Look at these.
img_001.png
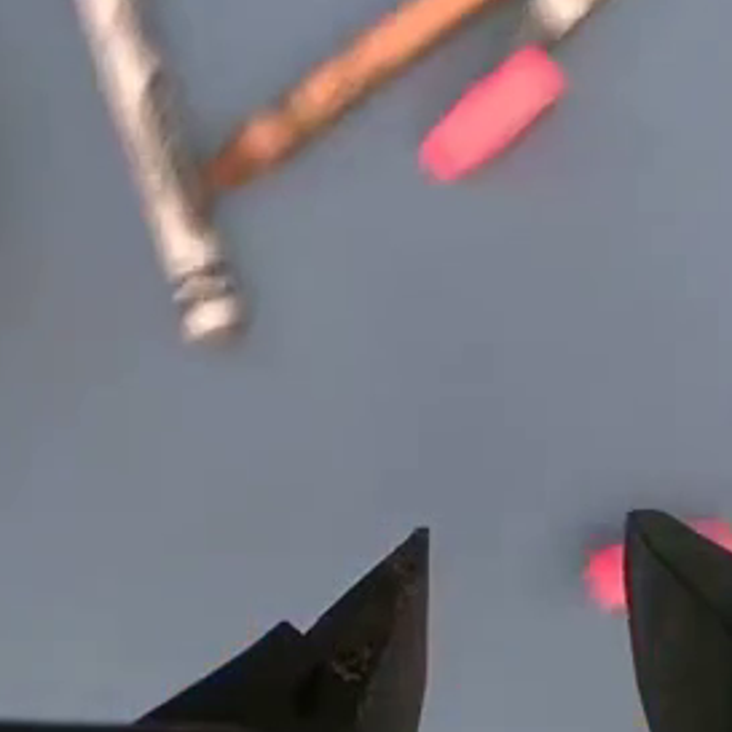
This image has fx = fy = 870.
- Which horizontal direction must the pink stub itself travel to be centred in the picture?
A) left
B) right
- A) left
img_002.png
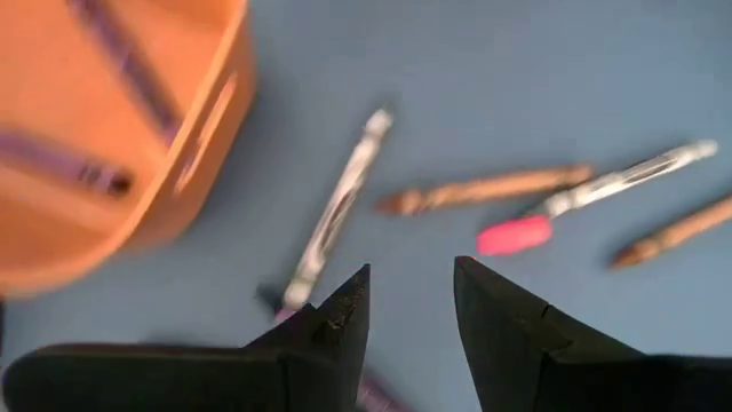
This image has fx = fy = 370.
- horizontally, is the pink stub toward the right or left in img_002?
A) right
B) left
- A) right
